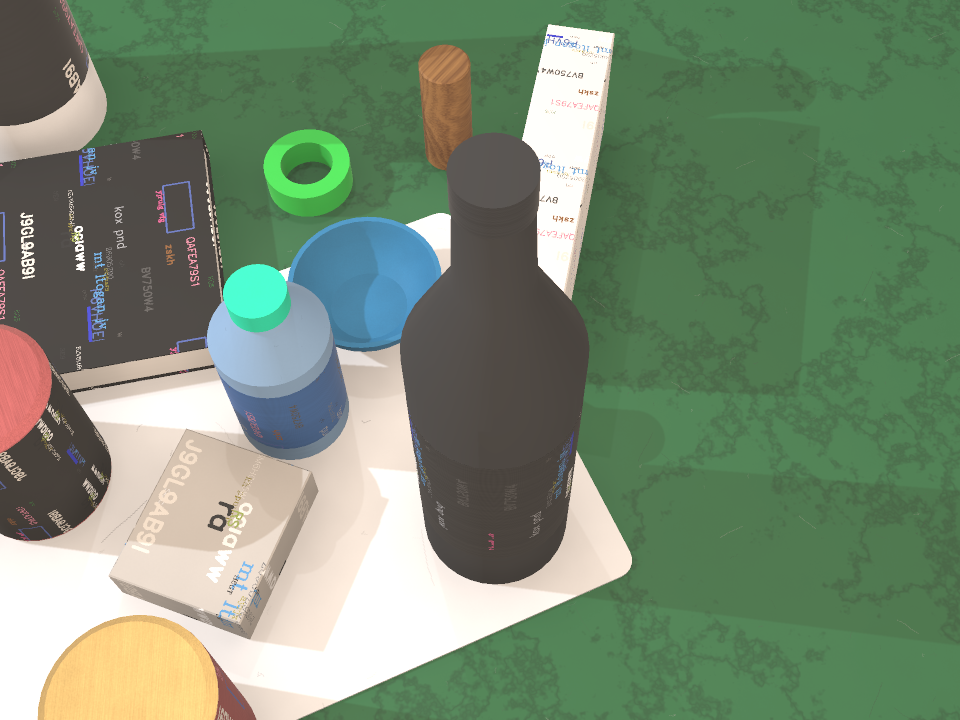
The cylinder seen at <445, 101> is how far from the box seen at <216, 533> in metres? No need to be exact. Answer in JSON. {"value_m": 0.28}
Can you estimate how far the bowl seen at <366, 278> is from pixel <337, 560> in metres? No need to be exact. Answer in JSON. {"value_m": 0.17}
Need depth of the box seen at <216, 533> from the camera. Measure in metres. No need to be exact. Answer in JSON. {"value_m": 0.62}
Depth reading at pixel <944, 122> in metres? No need to be exact. Answer in JSON. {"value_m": 0.78}
